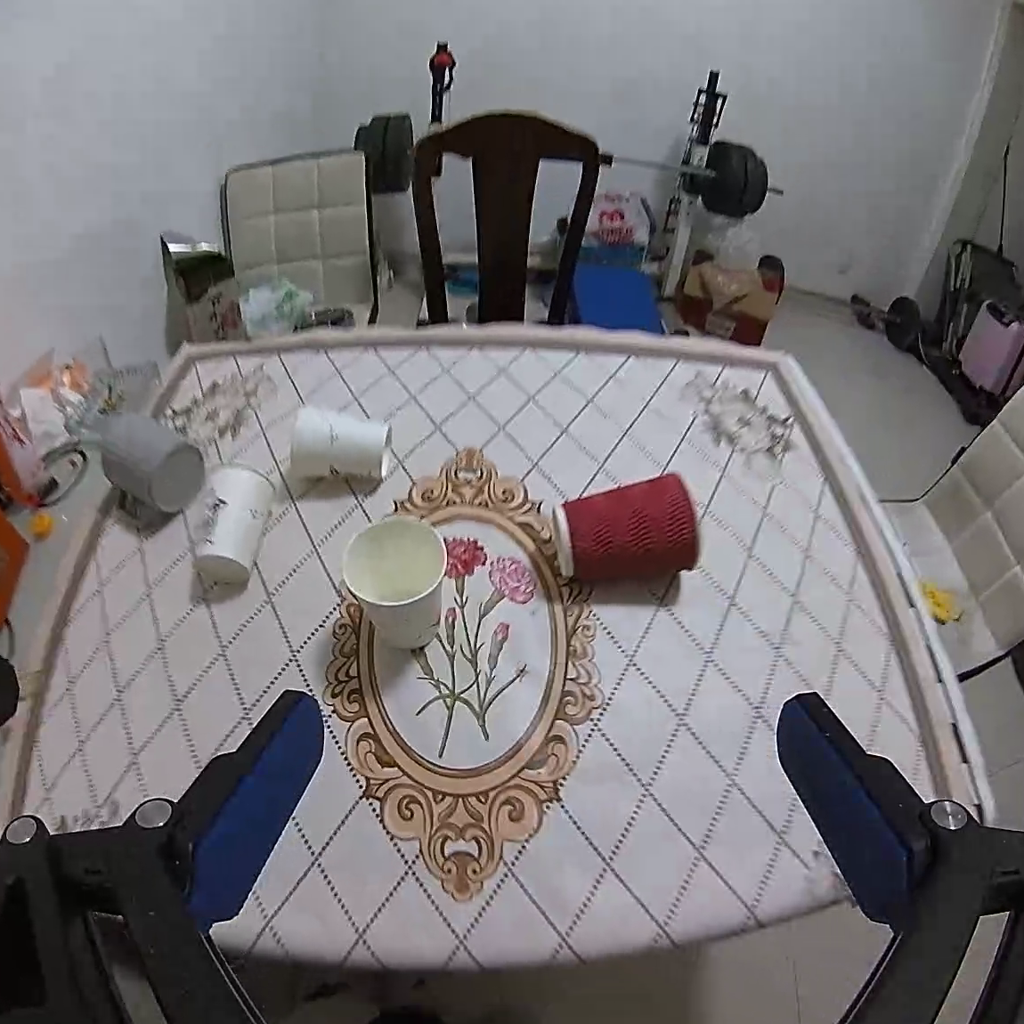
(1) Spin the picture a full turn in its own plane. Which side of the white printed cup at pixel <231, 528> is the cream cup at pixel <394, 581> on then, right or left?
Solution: Right
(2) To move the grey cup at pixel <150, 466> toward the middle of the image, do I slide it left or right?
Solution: Right
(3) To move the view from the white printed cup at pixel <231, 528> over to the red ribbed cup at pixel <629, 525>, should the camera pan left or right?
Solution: Right
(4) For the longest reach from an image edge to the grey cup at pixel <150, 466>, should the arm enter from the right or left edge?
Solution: Right
